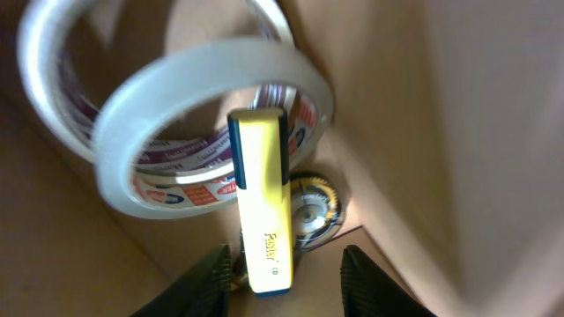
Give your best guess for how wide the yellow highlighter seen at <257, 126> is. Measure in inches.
I'd estimate 0.9 in.
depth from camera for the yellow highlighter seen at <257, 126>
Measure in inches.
The yellow highlighter seen at <257, 126> sits about 4.5 in away.
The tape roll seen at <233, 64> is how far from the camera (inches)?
Somewhere near 3.3 in.
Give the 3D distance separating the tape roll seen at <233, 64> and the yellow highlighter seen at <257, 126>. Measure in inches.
Roughly 1.3 in.
